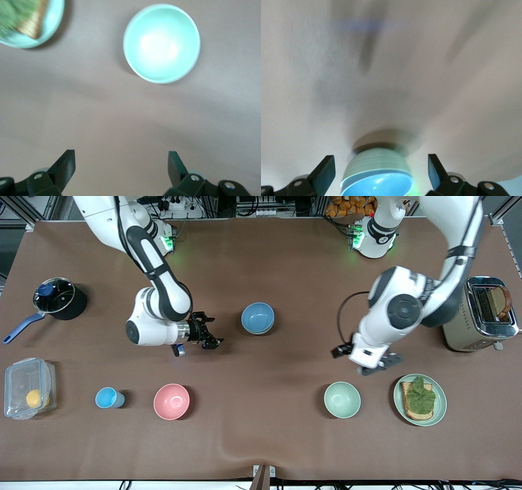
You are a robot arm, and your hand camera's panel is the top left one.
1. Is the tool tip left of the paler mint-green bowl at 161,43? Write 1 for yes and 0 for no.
1
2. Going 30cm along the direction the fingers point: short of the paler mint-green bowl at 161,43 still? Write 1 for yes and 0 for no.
0
